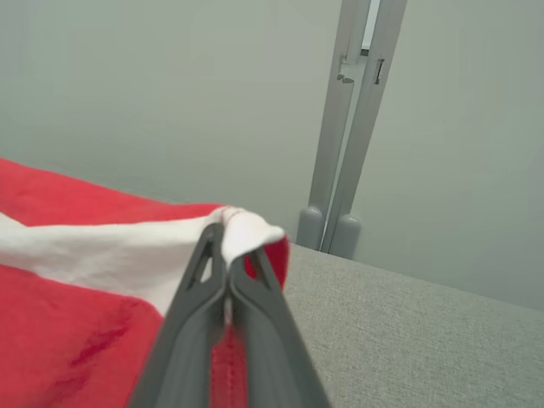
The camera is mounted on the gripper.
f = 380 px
closer one (pixel x=338, y=187, pixel x=0, y=141): pixel x=338, y=187
measured distance pixel x=538, y=228 to pixel x=234, y=26: 53.0 centimeters
range to pixel x=234, y=26: 56.4 centimeters
pixel x=475, y=332 depth (from camera): 34.5 centimeters
lens-to-pixel x=493, y=404 distance: 28.6 centimeters
pixel x=538, y=228 distance from lens: 59.3 centimeters
straight-line distance pixel x=493, y=404 to pixel x=338, y=187: 41.8 centimeters
